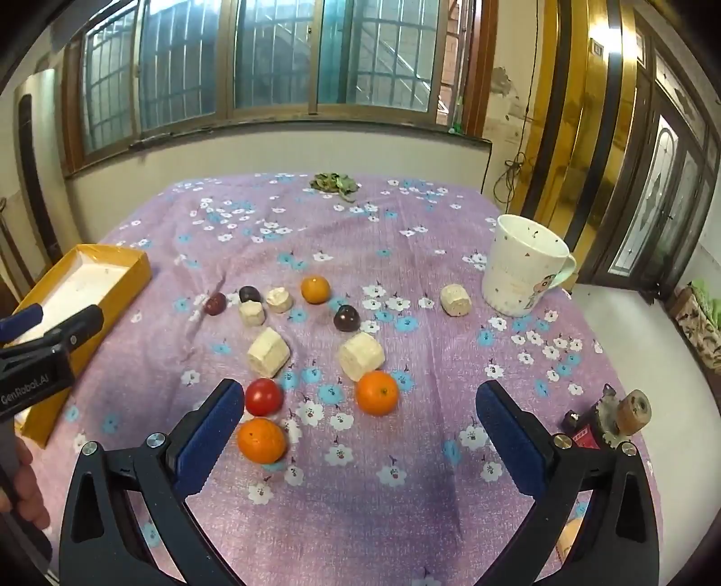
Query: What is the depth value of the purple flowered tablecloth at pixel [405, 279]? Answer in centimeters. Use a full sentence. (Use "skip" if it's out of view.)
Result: The purple flowered tablecloth at pixel [405, 279] has a depth from the camera of 35.2 centimetres.
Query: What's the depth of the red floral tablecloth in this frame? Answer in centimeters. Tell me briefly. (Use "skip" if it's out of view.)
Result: skip
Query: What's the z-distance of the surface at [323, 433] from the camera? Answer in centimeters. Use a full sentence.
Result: The surface at [323, 433] has a depth from the camera of 19.8 centimetres.
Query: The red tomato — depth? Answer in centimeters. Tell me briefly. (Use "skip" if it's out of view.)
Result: The depth of the red tomato is 19.4 centimetres.
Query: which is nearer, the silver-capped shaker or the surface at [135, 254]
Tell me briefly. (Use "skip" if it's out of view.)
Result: skip
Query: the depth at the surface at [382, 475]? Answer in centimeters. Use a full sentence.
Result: The image puts the surface at [382, 475] at a depth of 17.3 centimetres.
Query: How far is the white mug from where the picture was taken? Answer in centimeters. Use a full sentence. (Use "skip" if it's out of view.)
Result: From the lens, the white mug is about 26.1 centimetres away.
